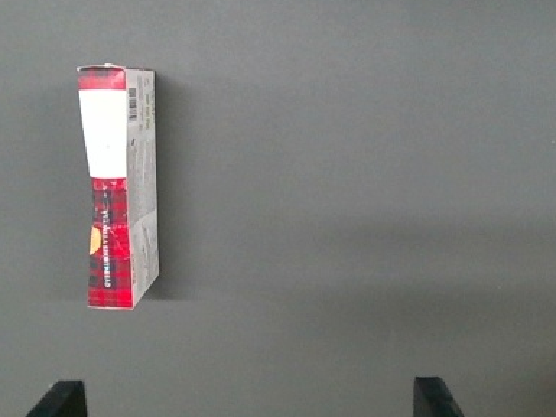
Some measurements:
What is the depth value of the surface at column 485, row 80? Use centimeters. 52.2 centimeters
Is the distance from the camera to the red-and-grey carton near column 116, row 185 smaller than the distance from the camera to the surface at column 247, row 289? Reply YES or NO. YES
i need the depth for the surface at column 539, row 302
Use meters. 0.574 meters
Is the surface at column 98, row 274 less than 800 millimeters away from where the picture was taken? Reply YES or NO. YES
